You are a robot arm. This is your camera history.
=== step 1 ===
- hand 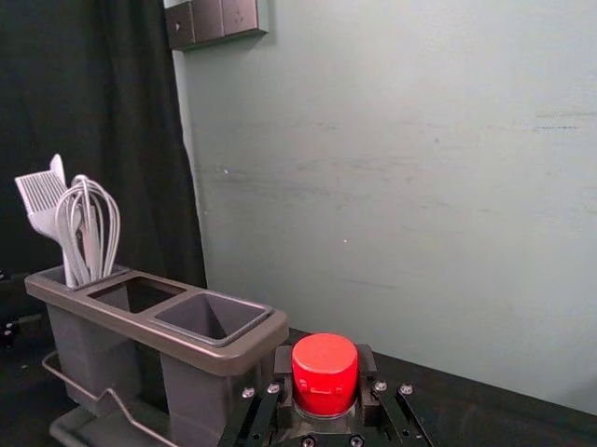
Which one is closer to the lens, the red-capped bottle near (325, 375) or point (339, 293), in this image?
red-capped bottle near (325, 375)
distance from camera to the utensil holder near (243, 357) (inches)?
7.7
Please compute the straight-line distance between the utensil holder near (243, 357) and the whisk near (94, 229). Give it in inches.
8.1
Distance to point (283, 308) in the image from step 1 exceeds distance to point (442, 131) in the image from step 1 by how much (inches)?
11.1
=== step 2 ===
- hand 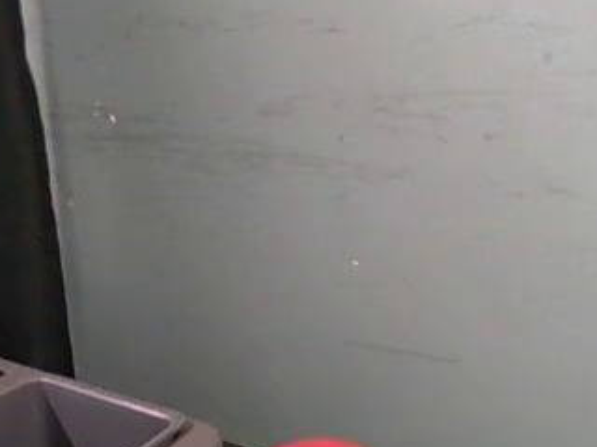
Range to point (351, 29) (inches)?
27.5
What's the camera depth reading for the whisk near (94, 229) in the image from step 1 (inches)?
12.6
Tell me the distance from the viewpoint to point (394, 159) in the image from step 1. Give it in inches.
26.7
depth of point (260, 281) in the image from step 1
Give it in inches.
36.4
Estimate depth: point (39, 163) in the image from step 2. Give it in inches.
35.2
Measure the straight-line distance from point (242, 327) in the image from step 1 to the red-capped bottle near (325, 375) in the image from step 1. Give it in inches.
3.5
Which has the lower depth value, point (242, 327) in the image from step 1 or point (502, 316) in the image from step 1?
point (242, 327) in the image from step 1
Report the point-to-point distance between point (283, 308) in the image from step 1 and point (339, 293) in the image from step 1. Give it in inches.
6.6
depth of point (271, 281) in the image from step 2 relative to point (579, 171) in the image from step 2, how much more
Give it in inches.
7.0
